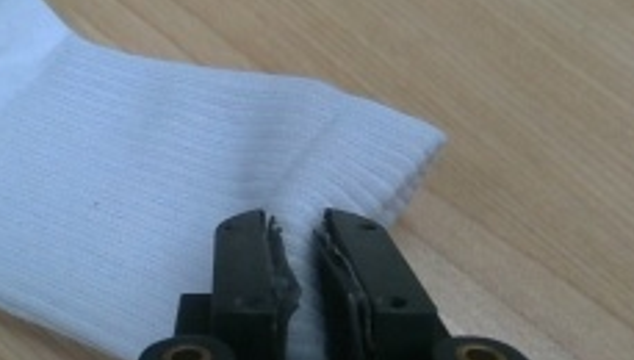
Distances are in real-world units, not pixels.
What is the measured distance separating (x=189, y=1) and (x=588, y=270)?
0.124 meters

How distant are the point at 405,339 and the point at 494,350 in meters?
0.010

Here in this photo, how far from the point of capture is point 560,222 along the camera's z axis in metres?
0.147

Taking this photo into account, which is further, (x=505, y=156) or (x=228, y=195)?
(x=505, y=156)

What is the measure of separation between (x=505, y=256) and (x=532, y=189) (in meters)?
0.019

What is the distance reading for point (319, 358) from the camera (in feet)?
0.299

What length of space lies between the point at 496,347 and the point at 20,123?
0.121 metres

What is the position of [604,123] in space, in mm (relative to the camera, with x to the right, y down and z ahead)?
(70, -14, 159)

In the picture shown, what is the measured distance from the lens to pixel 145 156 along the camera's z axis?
0.129m

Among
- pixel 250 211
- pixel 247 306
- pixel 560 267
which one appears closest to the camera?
pixel 247 306

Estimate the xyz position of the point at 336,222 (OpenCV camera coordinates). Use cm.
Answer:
(0.3, 0.7, 9.7)

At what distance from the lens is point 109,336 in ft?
0.339

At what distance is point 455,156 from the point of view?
154 mm

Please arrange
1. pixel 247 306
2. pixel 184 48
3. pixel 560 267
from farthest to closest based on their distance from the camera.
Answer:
pixel 184 48, pixel 560 267, pixel 247 306

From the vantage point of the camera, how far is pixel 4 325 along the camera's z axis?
0.127m

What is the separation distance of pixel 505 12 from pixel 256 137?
89mm

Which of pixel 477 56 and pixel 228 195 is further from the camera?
pixel 477 56

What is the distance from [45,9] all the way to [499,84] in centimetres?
12.4

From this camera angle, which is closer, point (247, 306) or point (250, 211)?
point (247, 306)

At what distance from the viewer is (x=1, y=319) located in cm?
12.8

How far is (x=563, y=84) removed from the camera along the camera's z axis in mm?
164

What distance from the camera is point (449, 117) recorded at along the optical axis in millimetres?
158

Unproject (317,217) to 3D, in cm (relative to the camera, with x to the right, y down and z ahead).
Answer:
(0.0, 0.7, 10.4)
